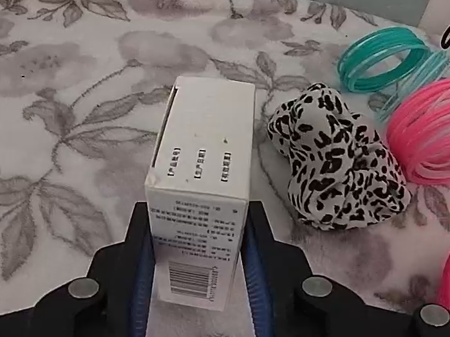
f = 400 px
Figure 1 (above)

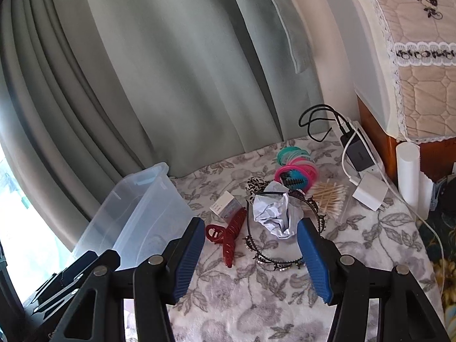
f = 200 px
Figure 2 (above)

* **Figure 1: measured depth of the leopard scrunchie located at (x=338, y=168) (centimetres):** 13.7
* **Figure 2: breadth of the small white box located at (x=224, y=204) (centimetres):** 4.3
